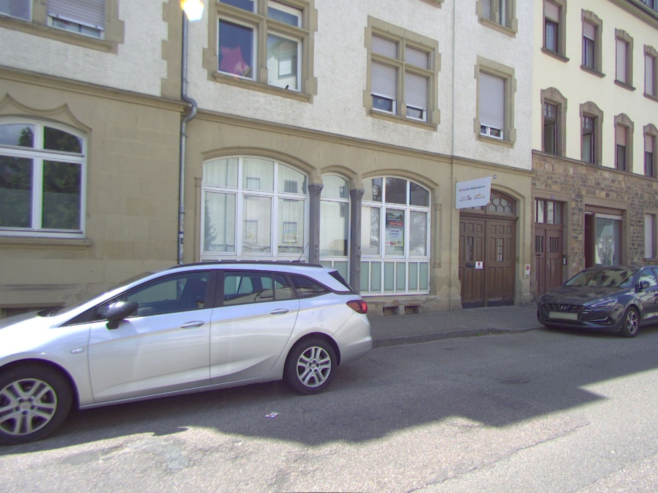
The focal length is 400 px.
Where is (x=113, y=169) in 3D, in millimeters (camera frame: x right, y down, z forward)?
(-3753, -1298, 7037)

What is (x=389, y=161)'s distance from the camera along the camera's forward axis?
1033 cm

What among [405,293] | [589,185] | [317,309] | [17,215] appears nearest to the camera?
[317,309]

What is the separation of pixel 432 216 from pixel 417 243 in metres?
0.84

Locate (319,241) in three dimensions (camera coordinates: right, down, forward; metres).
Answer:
(-0.23, -0.11, 10.10)

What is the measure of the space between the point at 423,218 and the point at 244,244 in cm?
519

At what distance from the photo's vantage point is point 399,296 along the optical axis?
10.5 m

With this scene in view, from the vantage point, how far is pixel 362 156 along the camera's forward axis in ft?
32.9

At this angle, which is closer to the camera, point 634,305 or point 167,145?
point 167,145

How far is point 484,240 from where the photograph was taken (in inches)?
489

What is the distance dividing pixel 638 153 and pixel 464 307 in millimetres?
11925

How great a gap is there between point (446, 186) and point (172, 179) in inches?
288

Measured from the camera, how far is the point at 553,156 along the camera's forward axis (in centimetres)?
1395

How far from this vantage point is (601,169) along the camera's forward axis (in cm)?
1543

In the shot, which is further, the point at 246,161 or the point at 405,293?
the point at 405,293

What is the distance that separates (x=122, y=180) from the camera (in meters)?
7.16

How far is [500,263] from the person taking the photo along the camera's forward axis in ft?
42.2

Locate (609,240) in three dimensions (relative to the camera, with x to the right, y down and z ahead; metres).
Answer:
(11.28, -0.25, 16.34)

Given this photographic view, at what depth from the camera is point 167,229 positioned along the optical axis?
24.6 feet

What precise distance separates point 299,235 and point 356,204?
1568 millimetres

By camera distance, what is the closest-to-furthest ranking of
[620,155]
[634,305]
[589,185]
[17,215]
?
[17,215] < [634,305] < [589,185] < [620,155]

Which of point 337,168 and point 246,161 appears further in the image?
point 337,168

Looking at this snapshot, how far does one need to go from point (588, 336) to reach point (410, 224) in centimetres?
488
